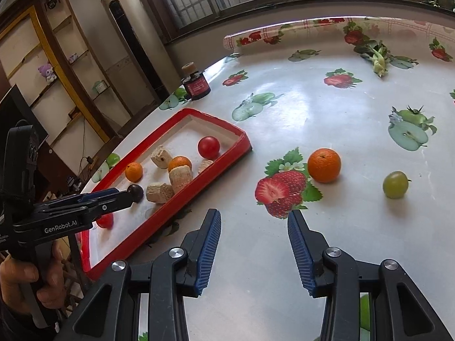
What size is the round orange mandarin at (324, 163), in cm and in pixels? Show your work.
Actual size ≈ 3.5 cm
Edges: (324, 148), (324, 183)
Apparent size = 183 - 148 = 35 px
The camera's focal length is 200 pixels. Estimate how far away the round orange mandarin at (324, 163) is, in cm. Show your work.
Depth = focal length × actual size / apparent size = 200 × 3.5 / 35 = 20.0 cm
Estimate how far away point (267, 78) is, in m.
0.429
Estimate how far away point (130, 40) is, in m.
1.396
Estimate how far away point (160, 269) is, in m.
0.065
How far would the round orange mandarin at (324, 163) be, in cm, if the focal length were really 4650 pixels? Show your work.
Depth = focal length × actual size / apparent size = 4650 × 3.5 / 35 = 465.0 cm
